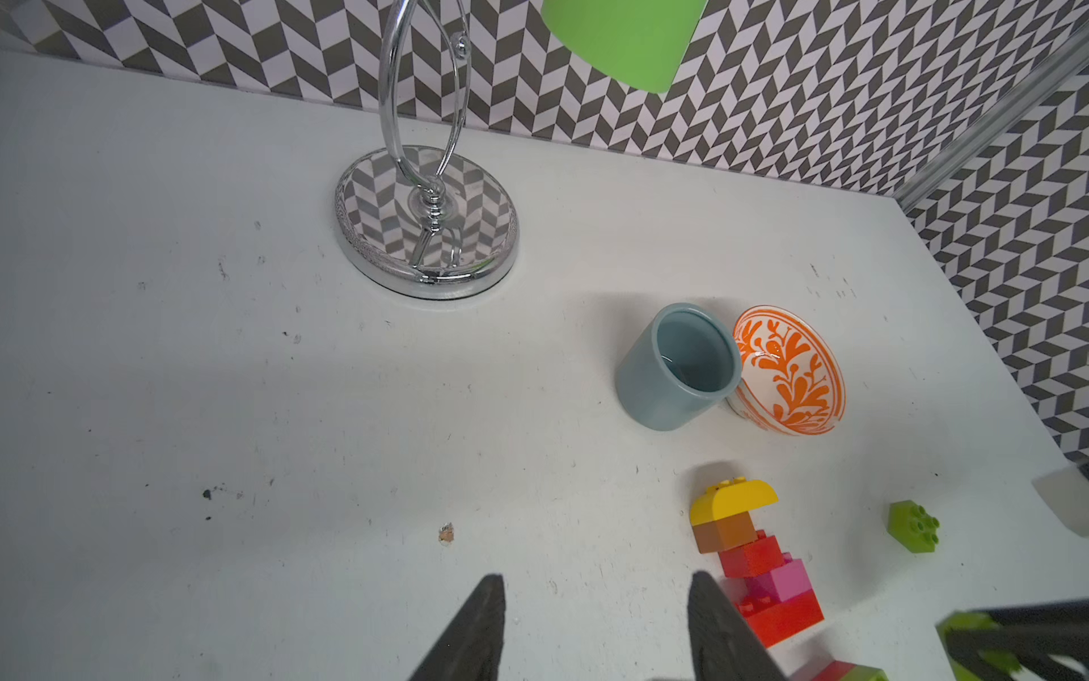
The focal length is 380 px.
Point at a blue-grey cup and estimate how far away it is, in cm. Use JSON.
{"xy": [678, 389], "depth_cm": 26.3}
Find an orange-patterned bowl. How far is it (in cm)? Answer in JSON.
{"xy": [788, 395], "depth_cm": 36.6}
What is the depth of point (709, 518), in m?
0.284
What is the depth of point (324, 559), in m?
0.218
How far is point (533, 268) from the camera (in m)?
0.356
